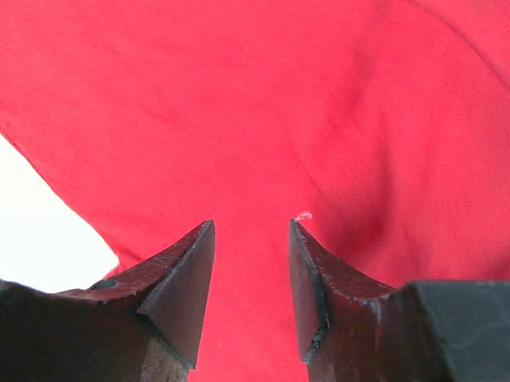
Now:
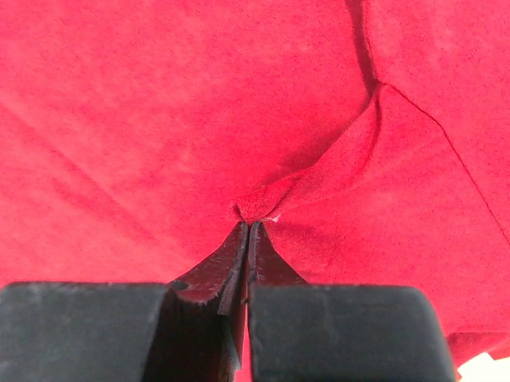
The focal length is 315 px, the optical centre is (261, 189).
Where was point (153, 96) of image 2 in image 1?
[212, 29]
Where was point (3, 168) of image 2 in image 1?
[112, 95]
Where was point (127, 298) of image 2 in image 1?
on the gripper
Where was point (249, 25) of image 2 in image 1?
out of view
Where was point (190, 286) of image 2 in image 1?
on the gripper
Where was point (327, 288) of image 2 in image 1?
on the gripper
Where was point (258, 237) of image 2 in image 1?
on the gripper
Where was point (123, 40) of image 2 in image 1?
out of view
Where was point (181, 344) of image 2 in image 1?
on the gripper
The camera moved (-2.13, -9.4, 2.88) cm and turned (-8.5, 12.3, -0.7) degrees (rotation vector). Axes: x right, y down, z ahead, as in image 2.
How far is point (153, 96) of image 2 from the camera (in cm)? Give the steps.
Match in image 1: (212, 29)
Lens distortion: small
With the camera's turn undone = (212, 29) rotated by (8.5, -12.3, 0.7) degrees = (133, -49)
Shift in y = -49 - 96 = -145 px
Pixels from centre = -49 - 189 = -238 px
Depth = (focal length * move down - pixels from centre * move ahead) / shift = (315 * (-9.4) - (-238) * 2.88) / (-145) = (-2961 - (-685.44)) / (-145) = -2275.56 / (-145) = 15.7 cm
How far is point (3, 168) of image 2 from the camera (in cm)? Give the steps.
Match in image 1: (112, 95)
Lens distortion: small
With the camera's turn undone = (112, 95) rotated by (8.5, -12.3, 0.7) degrees = (6, 20)
Shift in y = 20 - 168 = -148 px
Pixels from centre = 20 - 189 = -169 px
Depth = (focal length * move down - pixels from centre * move ahead) / shift = (315 * (-9.4) - (-169) * 2.88) / (-148) = (-2961 - (-486.72)) / (-148) = -2474.28 / (-148) = 16.7 cm
